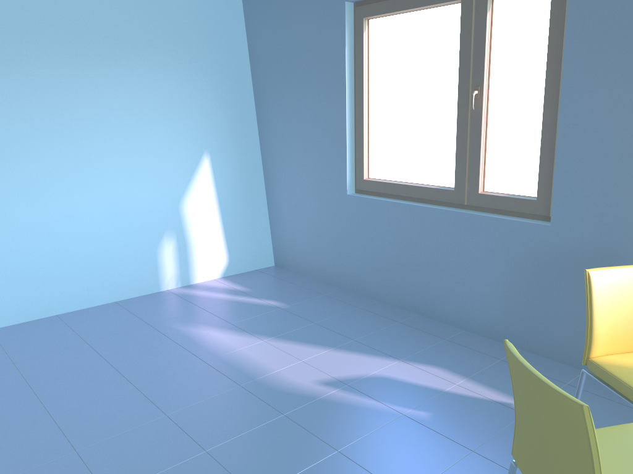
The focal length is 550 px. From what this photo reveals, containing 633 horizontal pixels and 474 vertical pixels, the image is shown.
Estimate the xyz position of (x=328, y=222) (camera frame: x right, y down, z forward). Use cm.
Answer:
(9, -11, 406)

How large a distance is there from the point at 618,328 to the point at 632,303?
110mm

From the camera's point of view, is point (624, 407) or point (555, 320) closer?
point (624, 407)

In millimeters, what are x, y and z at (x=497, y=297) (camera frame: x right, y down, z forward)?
(1011, 336, 3056)

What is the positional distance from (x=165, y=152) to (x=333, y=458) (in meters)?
2.69

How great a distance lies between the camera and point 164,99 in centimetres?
401

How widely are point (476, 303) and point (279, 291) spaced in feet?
4.84

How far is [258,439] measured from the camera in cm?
224

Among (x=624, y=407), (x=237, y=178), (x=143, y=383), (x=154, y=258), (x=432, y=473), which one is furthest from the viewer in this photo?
(x=237, y=178)

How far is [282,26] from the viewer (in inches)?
160

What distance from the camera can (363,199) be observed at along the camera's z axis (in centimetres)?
373

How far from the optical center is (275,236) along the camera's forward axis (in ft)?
15.1

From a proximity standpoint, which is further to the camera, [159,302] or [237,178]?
[237,178]

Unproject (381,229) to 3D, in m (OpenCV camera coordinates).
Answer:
(0.43, -0.05, 3.66)

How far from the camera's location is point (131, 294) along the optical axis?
3966 millimetres

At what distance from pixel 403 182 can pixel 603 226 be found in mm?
1280

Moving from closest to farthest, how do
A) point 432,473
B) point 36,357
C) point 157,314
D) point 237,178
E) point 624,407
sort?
point 432,473 < point 624,407 < point 36,357 < point 157,314 < point 237,178

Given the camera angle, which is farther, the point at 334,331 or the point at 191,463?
the point at 334,331

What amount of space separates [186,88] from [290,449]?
9.51 ft

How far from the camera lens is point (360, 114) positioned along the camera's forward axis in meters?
3.70

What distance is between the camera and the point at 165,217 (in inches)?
159

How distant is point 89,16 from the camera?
366 cm

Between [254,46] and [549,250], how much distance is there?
2.81 metres
